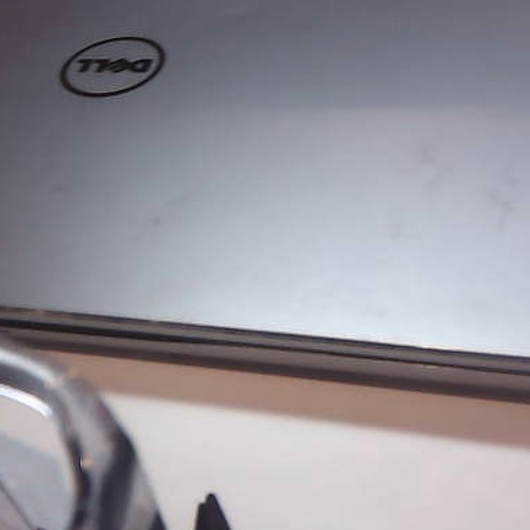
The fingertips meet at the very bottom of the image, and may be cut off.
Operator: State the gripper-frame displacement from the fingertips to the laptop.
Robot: 3.4cm to the right, 1.5cm up, 11.1cm forward.
